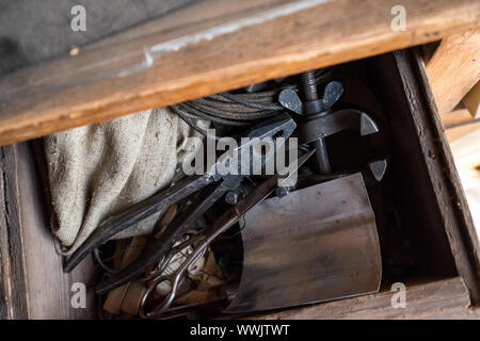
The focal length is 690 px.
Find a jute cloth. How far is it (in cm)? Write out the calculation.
Pixel: (113, 169)
Opposite edges: (53, 210), (205, 123)
Apparent span = sqrt((205 - 53)**2 + (210 - 123)**2) = 175 px
Real span ~ 12.6 cm
Distance = focal length * real span / apparent span = 690 * 12.6 / 175 = 49.7 cm
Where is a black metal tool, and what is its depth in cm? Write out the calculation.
Pixel: (188, 189)
Opposite edges: (64, 265), (294, 125)
Apparent span = sqrt((294 - 64)**2 + (265 - 125)**2) = 269 px
Real span ~ 19.3 cm
Distance = focal length * real span / apparent span = 690 * 19.3 / 269 = 49.5 cm
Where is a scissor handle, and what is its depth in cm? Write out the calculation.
Pixel: (171, 278)
Opposite edges: (143, 318), (201, 233)
Apparent span = sqrt((201 - 143)**2 + (318 - 233)**2) = 103 px
Real span ~ 7.6 cm
Distance = focal length * real span / apparent span = 690 * 7.6 / 103 = 50.9 cm
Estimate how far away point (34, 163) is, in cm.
49.9
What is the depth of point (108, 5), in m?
0.400
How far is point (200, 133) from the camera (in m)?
0.511
